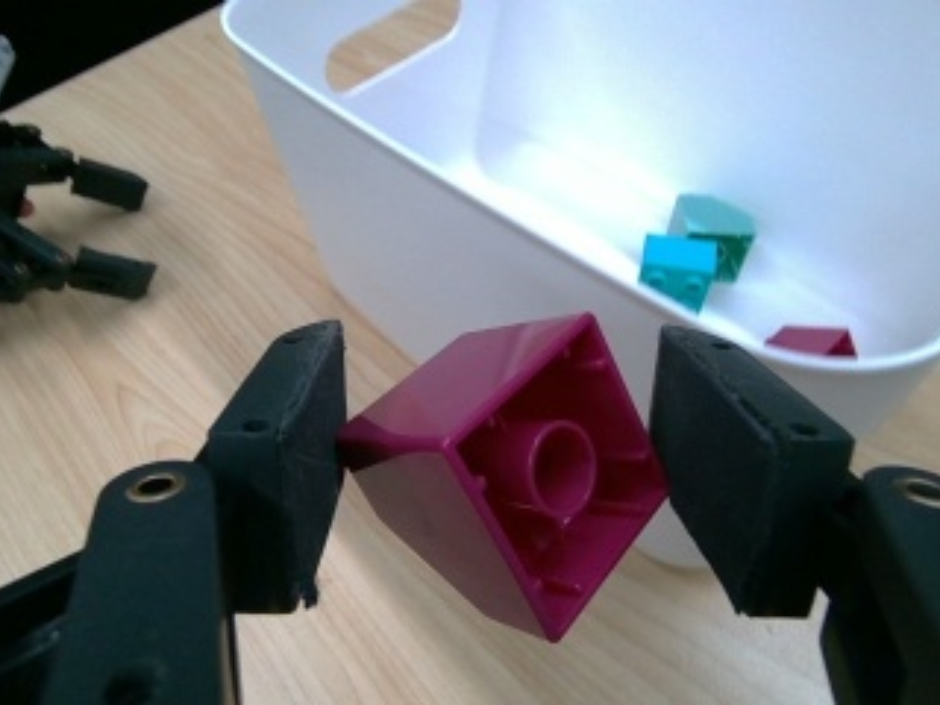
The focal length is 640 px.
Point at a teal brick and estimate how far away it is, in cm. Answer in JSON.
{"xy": [706, 218], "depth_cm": 29.7}
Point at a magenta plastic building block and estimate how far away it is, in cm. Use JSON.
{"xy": [818, 342], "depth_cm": 26.0}
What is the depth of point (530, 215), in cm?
35.5
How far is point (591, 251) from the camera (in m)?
0.335
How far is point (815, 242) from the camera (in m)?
0.290
